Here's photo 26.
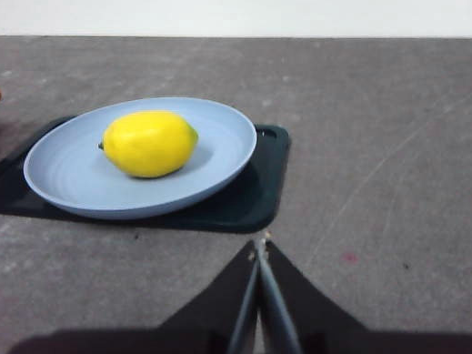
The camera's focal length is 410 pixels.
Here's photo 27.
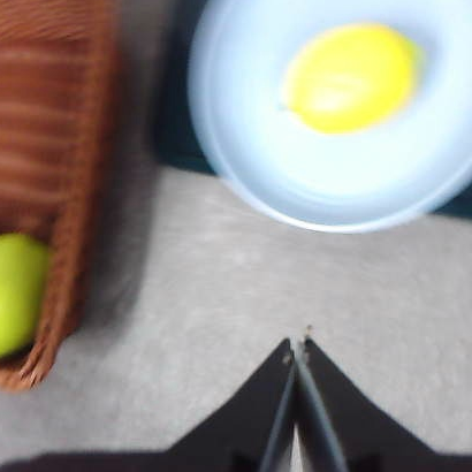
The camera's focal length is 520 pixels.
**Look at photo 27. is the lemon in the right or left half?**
Right

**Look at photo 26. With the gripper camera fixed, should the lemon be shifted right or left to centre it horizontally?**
Right

